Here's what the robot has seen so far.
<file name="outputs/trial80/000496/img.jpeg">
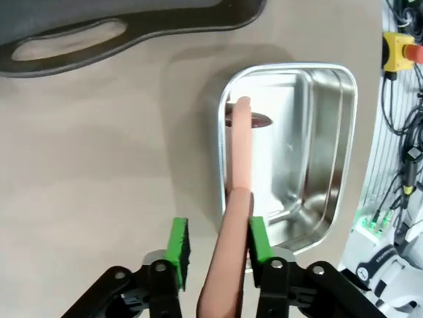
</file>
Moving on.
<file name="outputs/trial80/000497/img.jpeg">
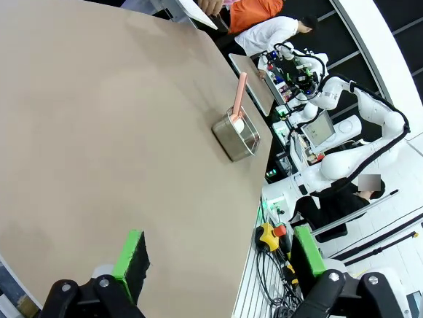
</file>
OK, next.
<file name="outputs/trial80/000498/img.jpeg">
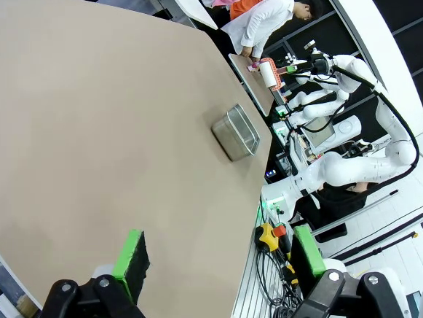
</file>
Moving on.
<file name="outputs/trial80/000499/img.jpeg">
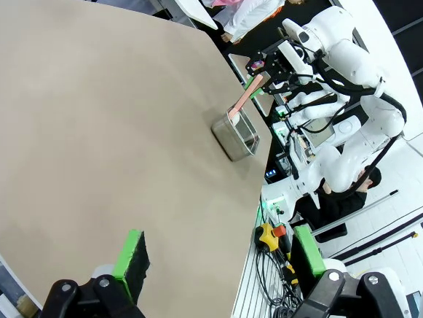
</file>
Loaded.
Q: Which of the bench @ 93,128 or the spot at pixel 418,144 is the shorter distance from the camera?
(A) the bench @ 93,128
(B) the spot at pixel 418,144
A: (A)
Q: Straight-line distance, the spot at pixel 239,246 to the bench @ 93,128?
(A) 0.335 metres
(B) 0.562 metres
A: (A)
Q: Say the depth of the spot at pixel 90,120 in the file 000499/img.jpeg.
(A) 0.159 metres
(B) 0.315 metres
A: (B)
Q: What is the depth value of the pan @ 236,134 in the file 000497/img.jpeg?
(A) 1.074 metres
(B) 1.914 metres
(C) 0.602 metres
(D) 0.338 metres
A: (C)
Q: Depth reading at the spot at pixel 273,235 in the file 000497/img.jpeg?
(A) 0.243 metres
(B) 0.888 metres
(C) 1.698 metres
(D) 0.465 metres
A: (B)
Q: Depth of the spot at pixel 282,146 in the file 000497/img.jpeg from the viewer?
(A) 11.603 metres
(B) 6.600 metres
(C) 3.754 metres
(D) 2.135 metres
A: (D)
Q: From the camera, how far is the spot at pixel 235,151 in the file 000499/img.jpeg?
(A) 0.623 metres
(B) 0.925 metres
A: (A)
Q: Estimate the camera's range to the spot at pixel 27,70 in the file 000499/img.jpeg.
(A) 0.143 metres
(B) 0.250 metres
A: (B)
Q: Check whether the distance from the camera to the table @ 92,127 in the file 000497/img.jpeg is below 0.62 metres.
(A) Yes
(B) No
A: (A)
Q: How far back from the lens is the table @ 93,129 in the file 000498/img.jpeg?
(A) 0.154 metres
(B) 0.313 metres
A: (B)
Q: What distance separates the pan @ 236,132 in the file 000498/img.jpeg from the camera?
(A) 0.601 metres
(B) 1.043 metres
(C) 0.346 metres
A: (A)
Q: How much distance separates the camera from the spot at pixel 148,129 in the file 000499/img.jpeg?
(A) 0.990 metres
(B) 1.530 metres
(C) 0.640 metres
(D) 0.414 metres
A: (D)
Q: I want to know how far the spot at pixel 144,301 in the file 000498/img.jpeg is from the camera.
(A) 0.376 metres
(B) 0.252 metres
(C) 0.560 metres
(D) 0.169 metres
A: (B)
